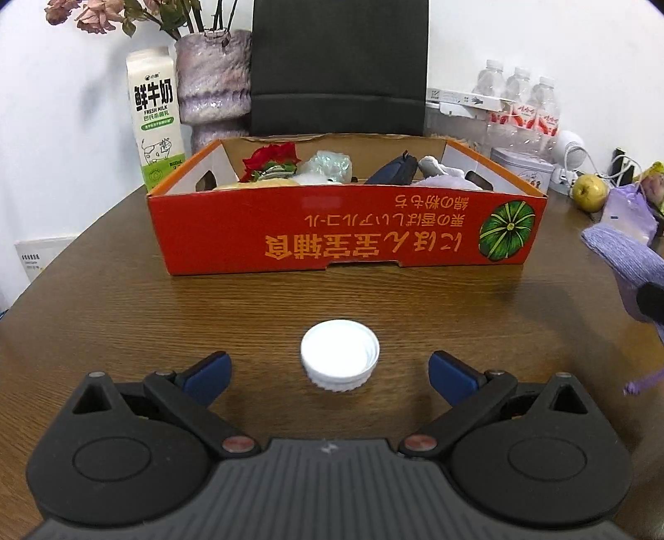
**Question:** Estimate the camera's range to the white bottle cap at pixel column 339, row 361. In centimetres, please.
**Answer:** 14.9 centimetres

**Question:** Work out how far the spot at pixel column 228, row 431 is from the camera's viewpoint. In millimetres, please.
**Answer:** 63 millimetres

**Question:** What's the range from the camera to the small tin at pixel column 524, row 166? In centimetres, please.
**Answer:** 40.3 centimetres

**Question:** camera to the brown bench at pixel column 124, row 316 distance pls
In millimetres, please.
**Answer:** 191 millimetres

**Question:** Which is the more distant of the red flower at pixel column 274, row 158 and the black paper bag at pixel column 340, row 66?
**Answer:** the black paper bag

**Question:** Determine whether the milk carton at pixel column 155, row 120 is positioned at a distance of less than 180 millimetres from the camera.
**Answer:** no

